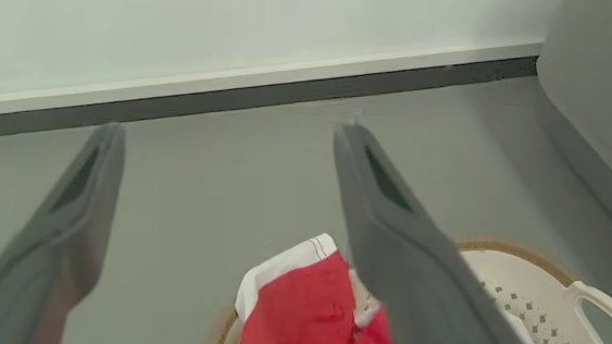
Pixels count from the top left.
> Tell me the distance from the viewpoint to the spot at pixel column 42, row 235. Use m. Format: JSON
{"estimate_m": 0.078}
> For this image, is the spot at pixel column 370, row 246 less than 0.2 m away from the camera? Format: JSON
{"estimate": true}
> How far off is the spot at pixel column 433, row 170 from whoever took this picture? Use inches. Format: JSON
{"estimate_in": 28.3}
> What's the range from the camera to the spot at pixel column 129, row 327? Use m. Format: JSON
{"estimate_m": 0.538}
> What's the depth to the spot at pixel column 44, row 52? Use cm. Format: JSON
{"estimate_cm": 61.6}
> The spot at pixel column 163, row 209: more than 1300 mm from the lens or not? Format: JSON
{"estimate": false}
